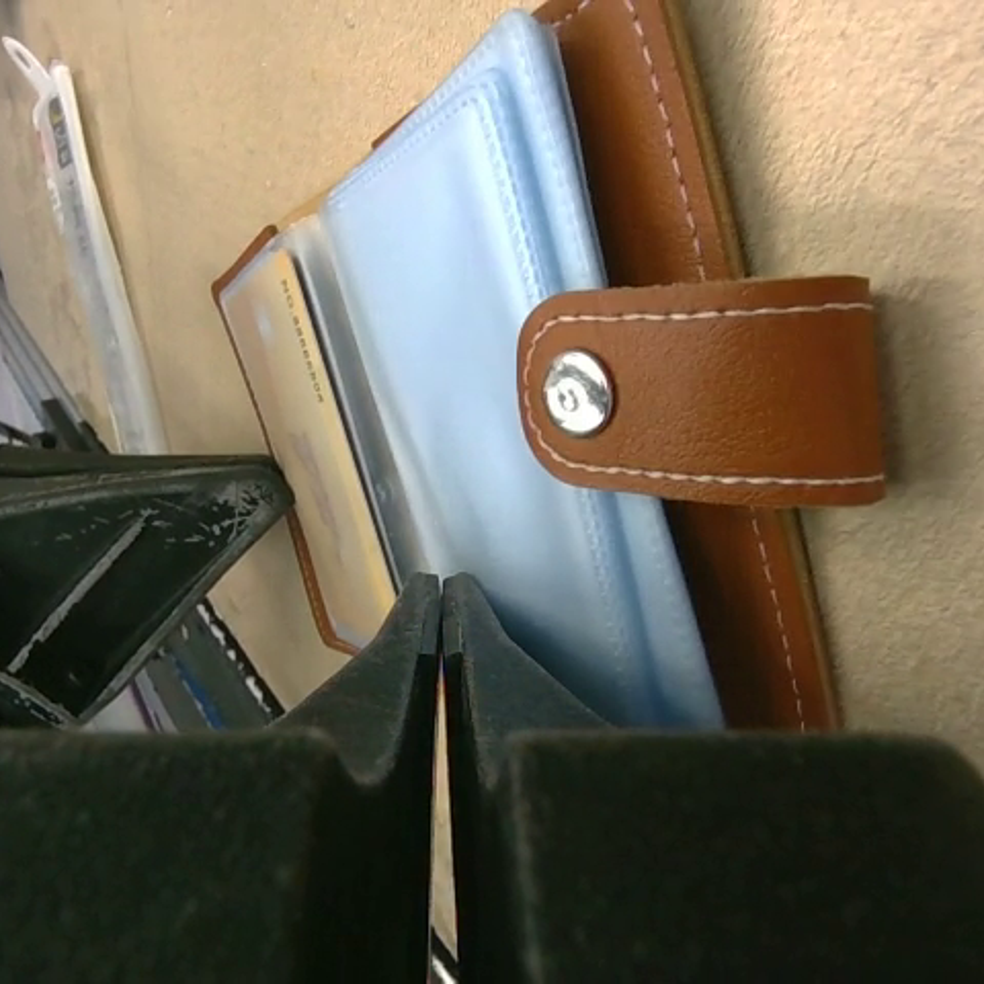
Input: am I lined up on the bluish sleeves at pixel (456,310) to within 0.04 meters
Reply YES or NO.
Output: NO
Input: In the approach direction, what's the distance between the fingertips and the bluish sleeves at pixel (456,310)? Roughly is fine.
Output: around 0.01 meters
